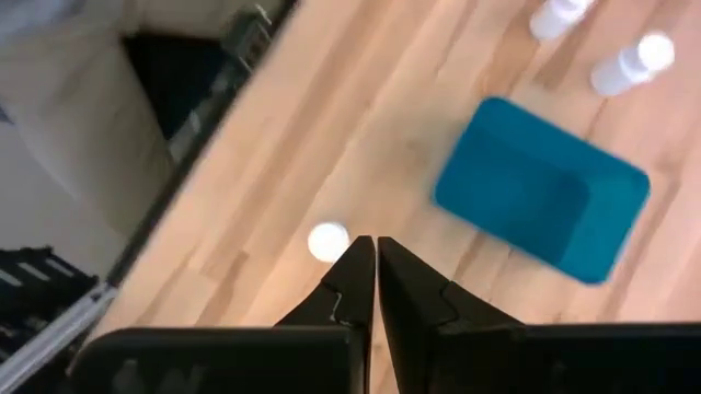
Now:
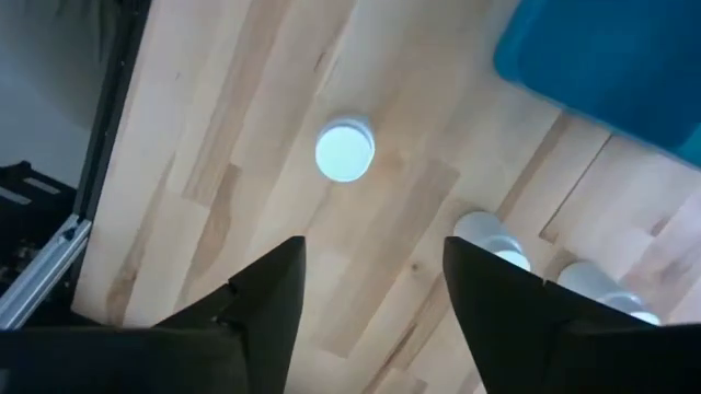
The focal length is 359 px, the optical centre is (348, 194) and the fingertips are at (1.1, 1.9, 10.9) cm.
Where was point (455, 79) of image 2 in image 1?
[405, 205]
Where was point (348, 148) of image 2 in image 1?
[332, 238]
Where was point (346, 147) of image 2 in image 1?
[331, 237]
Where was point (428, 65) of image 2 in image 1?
[388, 195]
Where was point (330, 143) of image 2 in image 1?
[320, 233]
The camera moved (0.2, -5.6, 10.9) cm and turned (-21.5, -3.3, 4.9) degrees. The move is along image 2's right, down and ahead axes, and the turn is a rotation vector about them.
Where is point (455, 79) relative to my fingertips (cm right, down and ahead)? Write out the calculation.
Match in image 1: (405, 205)
Lens distortion: small
Without the rotation = (405, 205) rotated by (21.5, 3.3, -4.9) degrees = (426, 58)
Shift in x = 426 − 455 = -29 px
Pixels from centre = 426 − 348 = 78 px
Depth = (focal length × move right − pixels from centre × move ahead) ÷ shift = (359 × 0.2 − 78 × 10.9) ÷ (-29) = (71.8 − 850.2) ÷ (-29) = -778.4 ÷ (-29) = 26.8 cm
Right of the camera = (x − centre x) × depth ÷ focal length = (455 − 348) × 26.8 ÷ 359 = 8.0 cm
Down from the camera = (y − centre y) × depth ÷ focal length = (79 − 194) × 26.8 ÷ 359 = -8.6 cm
From the fingertips = (right, down, depth) − fingertips = (8.0, -8.6, 26.8) − (1.1, 1.9, 10.9) = (6.9, -10.5, 15.9) cm
Between the fingers? no
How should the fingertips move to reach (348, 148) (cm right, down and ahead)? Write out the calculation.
Match in image 1: (332, 238)
Lens distortion: small
Without the rotation = (332, 238) rotated by (21.5, 3.3, -4.9) degrees = (351, 102)
Shift in y = 102 − 148 = -46 px
Pixels from centre = 102 − 194 = -92 px
Depth = (focal length × move down − pixels from centre × move ahead) ÷ shift = (359 × (-5.6) − (-92) × 10.9) ÷ (-46) = (-2010.4 − (-1002.8)) ÷ (-46) = -1007.6 ÷ (-46) = 21.9 cm
Right of the camera = (x − centre x) × depth ÷ focal length = (348 − 348) × 21.9 ÷ 359 = 0.0 cm
Down from the camera = (y − centre y) × depth ÷ focal length = (148 − 194) × 21.9 ÷ 359 = -2.8 cm
From the fingertips = (right, down, depth) − fingertips = (0.0, -2.8, 21.9) − (1.1, 1.9, 10.9) = (-1.1, -4.7, 11.0) cm
Between the fingers? no
